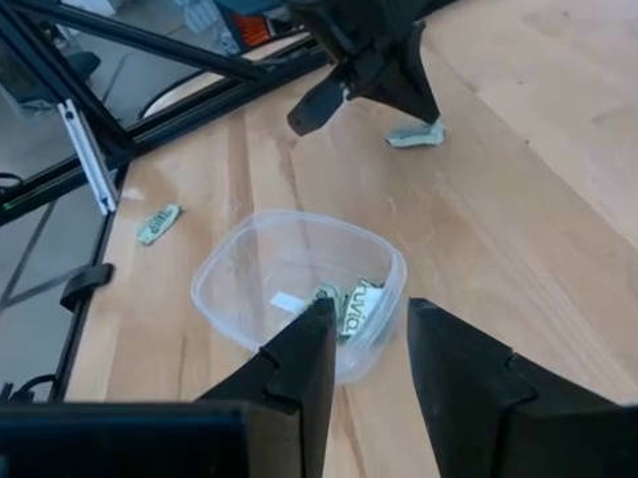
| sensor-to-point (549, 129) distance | 329 mm |
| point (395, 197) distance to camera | 349 mm |
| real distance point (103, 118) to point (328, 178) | 367 mm |
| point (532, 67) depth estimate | 389 mm |
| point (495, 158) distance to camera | 332 mm |
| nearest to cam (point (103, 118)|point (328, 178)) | point (328, 178) |
